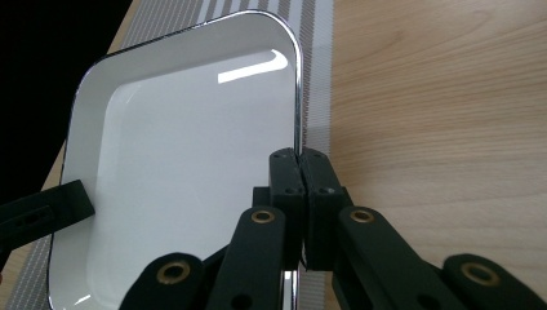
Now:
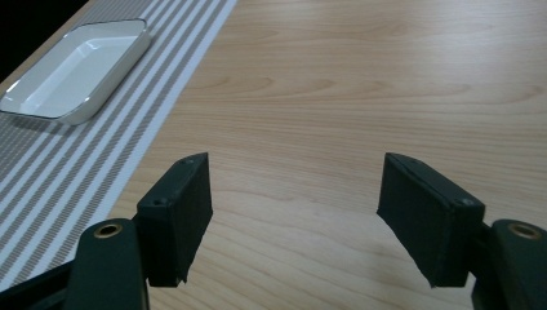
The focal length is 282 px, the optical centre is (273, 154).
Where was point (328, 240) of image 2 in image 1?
out of view
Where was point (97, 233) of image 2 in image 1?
on the gripper
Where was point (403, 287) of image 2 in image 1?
out of view
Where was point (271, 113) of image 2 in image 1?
[530, 55]
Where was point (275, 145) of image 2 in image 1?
out of view
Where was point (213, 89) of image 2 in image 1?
[383, 55]
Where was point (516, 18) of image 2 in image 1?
out of view
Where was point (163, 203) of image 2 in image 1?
on the gripper
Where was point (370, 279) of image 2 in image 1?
out of view
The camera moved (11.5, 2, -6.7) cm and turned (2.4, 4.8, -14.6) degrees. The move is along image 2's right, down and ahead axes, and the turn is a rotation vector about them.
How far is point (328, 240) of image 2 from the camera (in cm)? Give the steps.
Match in image 1: out of view, so can't triangulate
Estimated depth ≈ 14.5 cm
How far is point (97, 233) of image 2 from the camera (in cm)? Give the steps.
Match in image 1: it moves with the camera, so can't triangulate
Estimated depth ≈ 6.5 cm
